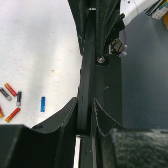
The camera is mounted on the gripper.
Question: At what distance from the camera does the batteries at pixel 5,93 appear?
A. 0.206 m
B. 0.646 m
C. 0.116 m
D. 0.365 m
Answer: D

Question: Say whether the arm needs to shift left or right to align with the batteries at pixel 5,93.
A. left
B. right
Answer: A

